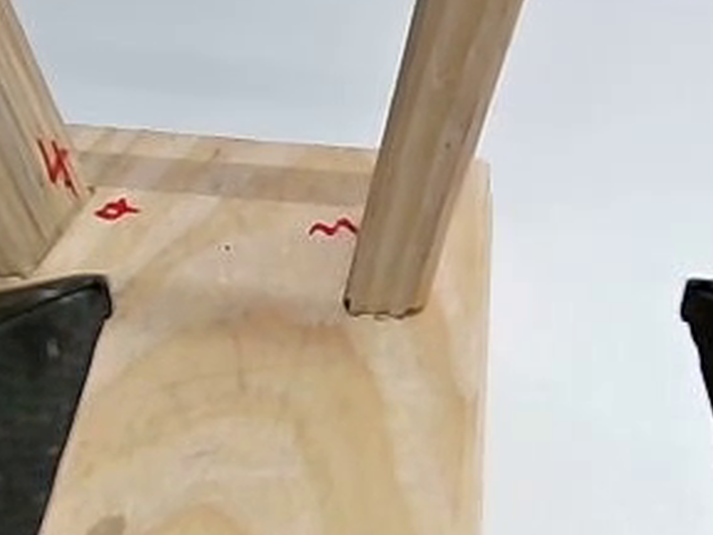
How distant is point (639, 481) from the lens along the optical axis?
0.165 m

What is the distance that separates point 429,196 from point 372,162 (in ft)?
0.218

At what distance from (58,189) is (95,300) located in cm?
10.4

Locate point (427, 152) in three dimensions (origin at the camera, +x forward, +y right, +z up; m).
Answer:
(0.146, 0.014, 0.023)

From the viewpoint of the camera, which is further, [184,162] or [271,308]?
[184,162]

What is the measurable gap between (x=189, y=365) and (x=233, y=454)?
0.025m

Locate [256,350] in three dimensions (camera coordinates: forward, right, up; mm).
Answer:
(161, -21, -18)

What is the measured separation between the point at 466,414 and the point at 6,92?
12.5 cm

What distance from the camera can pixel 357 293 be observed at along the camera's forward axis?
6.53 inches

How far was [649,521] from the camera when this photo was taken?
0.521 feet

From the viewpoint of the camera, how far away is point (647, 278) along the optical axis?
21.4cm

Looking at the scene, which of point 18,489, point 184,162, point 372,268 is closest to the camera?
point 18,489

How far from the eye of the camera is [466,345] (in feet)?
0.527

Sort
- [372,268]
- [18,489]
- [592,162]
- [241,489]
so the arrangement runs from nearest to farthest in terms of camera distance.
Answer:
[18,489], [241,489], [372,268], [592,162]

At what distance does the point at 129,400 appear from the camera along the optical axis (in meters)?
0.152

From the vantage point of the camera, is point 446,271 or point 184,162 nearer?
point 446,271

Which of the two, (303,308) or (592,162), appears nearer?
(303,308)

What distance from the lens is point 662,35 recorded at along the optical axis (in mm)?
334

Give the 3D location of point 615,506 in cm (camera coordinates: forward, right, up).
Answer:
(16.2, 5.6, -5.2)

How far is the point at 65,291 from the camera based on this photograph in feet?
0.302

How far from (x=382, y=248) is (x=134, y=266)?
0.063 metres

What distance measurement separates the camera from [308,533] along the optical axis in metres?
0.129
